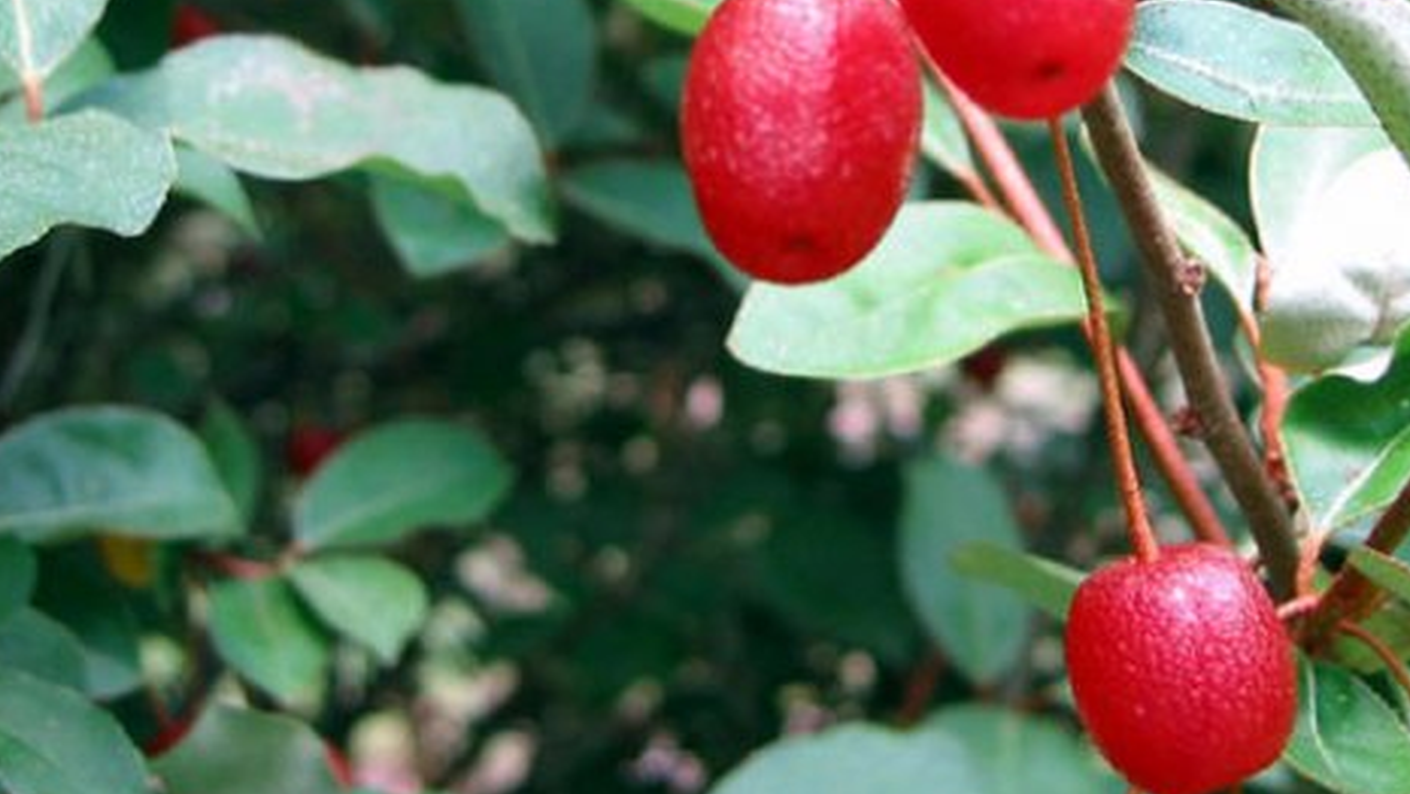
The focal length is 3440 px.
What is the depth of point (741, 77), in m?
0.16
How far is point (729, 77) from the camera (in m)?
0.16
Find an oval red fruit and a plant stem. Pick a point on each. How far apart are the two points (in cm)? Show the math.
Oval red fruit: pixel (802, 125), depth: about 15.8 cm
Plant stem: pixel (1193, 343), depth: about 19.5 cm
Gap in the image plane: about 2.4 cm
Depth gap = 19.5 - 15.8 = 3.7 cm
Total distance = sqrt(gap in the image plane^2 + depth gap^2) = sqrt(2.4^2 + 3.7^2) = 4.4 cm
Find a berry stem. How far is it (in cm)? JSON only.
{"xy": [1102, 353], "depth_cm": 18.1}
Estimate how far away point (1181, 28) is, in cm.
19.3
